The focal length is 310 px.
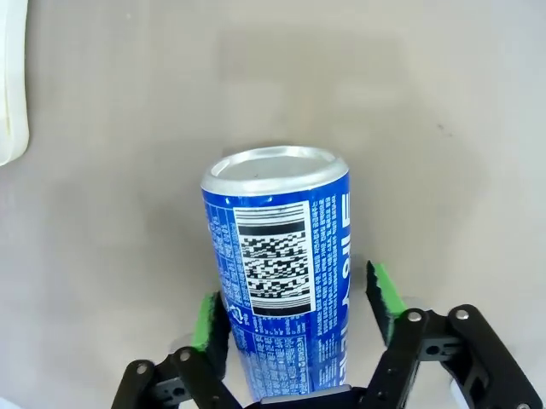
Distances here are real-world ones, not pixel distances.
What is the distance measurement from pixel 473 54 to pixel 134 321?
231 millimetres

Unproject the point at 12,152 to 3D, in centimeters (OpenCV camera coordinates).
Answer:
(-13.9, -3.0, 12.0)

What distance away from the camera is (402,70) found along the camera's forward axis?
0.113m

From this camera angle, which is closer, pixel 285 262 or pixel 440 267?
pixel 285 262

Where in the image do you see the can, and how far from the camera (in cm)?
(278, 255), 9.1 cm

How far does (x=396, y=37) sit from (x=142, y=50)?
0.351ft

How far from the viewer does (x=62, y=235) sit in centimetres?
14.6

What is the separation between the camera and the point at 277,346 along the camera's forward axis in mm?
109

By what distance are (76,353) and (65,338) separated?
1.5cm

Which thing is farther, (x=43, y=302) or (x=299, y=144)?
(x=43, y=302)

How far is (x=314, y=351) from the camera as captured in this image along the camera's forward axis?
0.110 meters

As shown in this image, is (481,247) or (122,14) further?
(481,247)

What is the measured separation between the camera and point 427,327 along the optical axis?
0.309ft

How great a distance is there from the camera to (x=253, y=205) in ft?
0.289

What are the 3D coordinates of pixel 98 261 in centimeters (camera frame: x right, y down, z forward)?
(-9.7, 2.9, 15.1)

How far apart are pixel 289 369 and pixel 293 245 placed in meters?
0.057

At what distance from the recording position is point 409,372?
74 millimetres

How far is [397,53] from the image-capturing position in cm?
11.0
